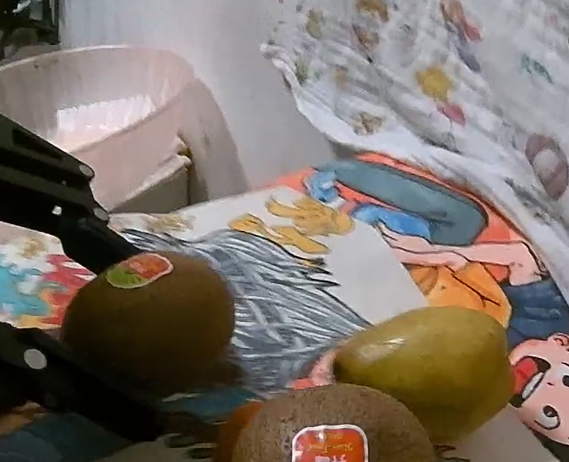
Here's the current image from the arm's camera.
pale tub position in the image: (99, 87)
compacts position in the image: Not in view.
the point at (132, 158) camera range (cm): 75.9
the point at (275, 386) range from camera (cm): 24.5
